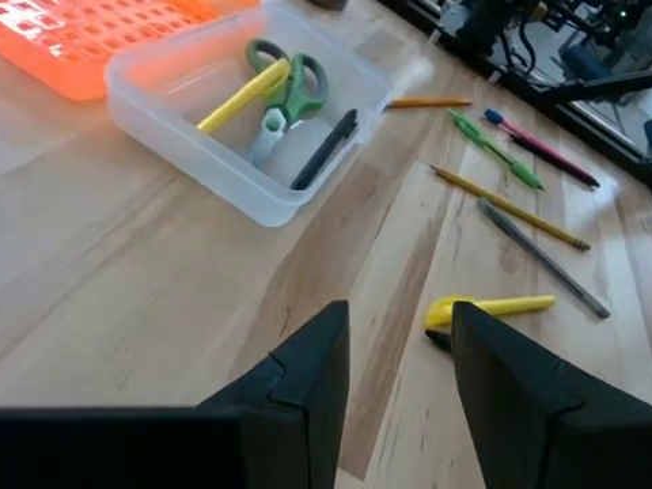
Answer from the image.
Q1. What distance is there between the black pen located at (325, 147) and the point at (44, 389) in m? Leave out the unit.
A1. 0.233

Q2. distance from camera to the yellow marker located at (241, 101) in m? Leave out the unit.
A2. 0.316

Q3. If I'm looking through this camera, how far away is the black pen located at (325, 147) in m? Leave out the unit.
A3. 0.337

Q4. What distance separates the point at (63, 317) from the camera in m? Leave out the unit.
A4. 0.195

